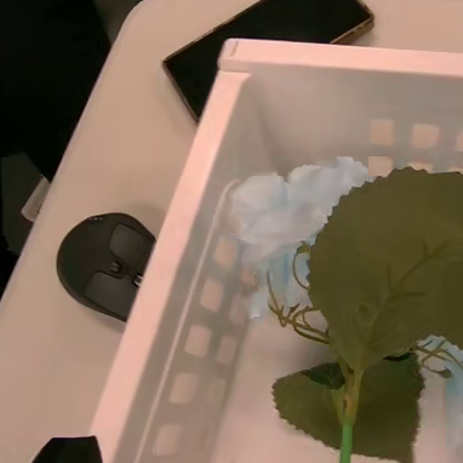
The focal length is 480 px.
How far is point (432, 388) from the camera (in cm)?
28.0
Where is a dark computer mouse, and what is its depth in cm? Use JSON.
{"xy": [107, 262], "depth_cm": 32.5}
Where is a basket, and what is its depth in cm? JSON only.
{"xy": [183, 313], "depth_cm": 23.7}
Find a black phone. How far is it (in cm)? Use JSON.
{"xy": [281, 15], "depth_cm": 39.1}
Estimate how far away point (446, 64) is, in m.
0.23
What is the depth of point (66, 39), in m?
0.59
